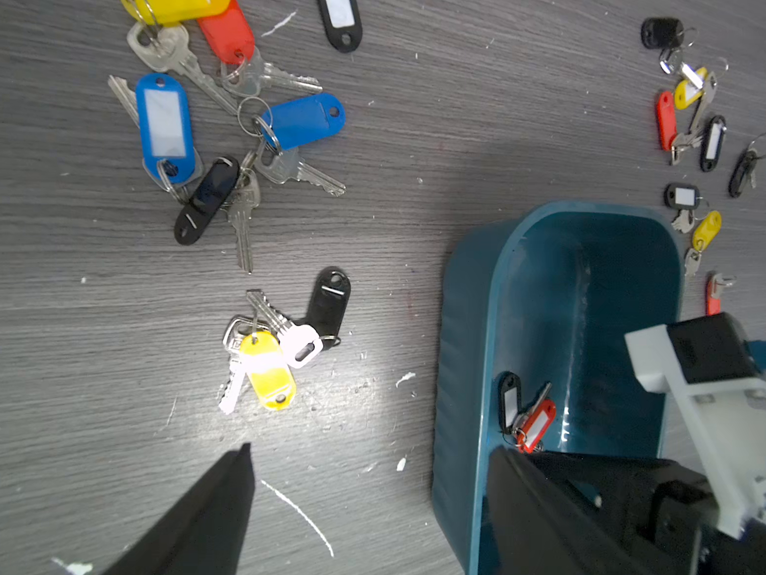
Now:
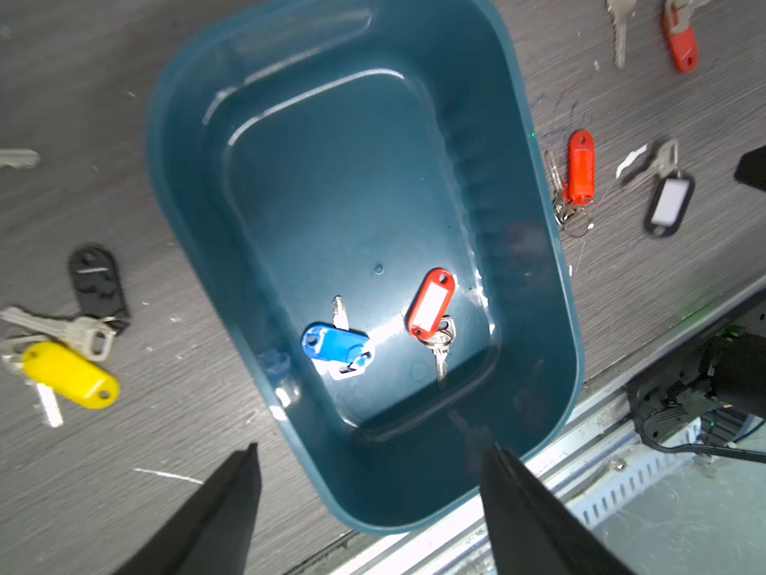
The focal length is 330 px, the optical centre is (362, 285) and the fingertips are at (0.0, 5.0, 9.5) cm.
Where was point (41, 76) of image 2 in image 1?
[373, 140]
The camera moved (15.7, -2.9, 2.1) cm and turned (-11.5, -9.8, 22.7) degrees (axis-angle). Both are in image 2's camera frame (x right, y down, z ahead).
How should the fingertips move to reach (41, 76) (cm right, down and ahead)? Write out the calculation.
Match in image 1: (373, 140)
Lens distortion: small
Corrected for the turn = (373, 140) rotated by (11.5, 9.8, -22.7) degrees = (355, 49)
Shift in x = 355 - 41 = 314 px
Pixels from centre = 355 - 362 = -7 px
Depth = (focal length * move right - pixels from centre * move ahead) / shift = (330 * 15.7 - (-7) * 2.1) / 314 = (5181 - (-14.7)) / 314 = 5195.7 / 314 = 16.5 cm
Right of the camera ~ -16.2 cm
Down from the camera ~ -9.8 cm
Offset = (right, down, depth) - fingertips = (-16.2, -9.8, 16.5) - (0.0, 5.0, 9.5) = (-16.2, -14.8, 7.0) cm
Between the fingers? no
